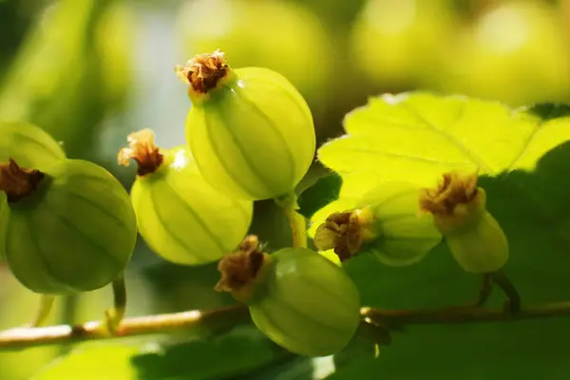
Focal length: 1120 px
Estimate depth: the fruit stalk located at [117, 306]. Approximately 8.4 cm
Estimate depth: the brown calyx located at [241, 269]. Approximately 7.6 cm
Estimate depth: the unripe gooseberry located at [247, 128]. Approximately 7.7 cm
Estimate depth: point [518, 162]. Approximately 8.1 cm
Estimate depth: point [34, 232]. Approximately 7.6 cm
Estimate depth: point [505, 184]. Approximately 8.2 cm
